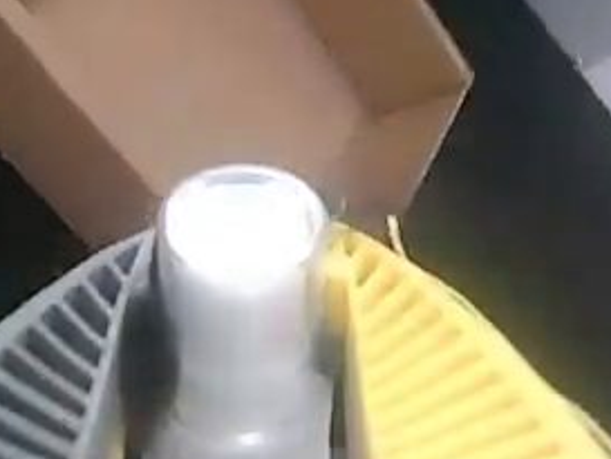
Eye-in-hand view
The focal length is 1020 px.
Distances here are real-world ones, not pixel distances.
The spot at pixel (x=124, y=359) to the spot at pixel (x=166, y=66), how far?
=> ~10.5 inches
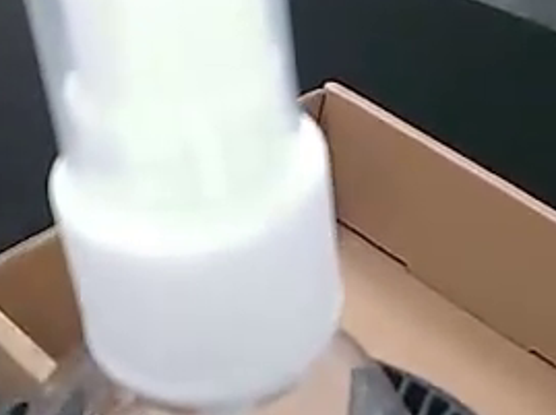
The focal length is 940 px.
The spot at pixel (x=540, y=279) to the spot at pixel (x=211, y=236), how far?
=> ~8.7 inches
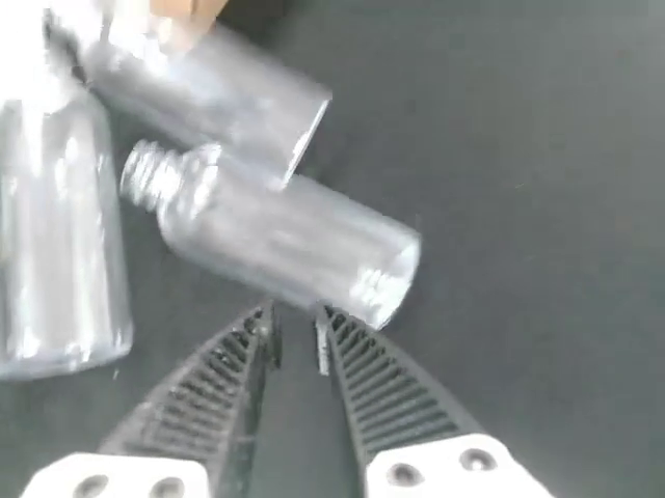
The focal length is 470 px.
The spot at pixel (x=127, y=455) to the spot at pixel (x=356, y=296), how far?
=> ~3.9 inches
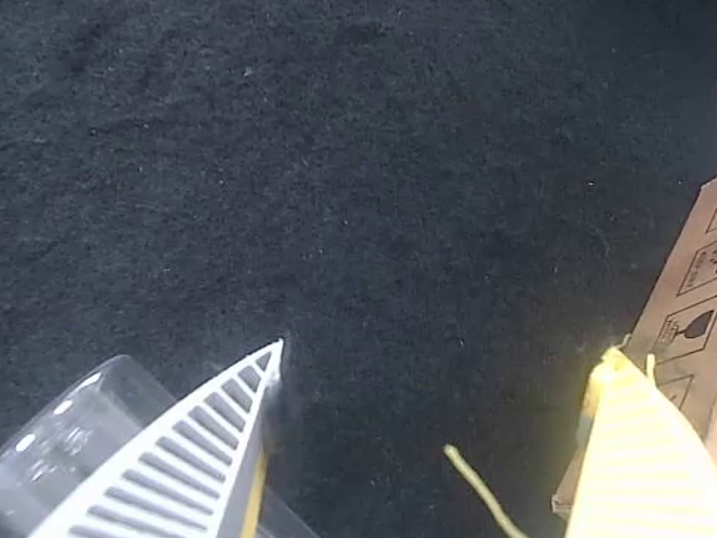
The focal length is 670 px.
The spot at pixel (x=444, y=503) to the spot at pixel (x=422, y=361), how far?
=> ~1.5 inches
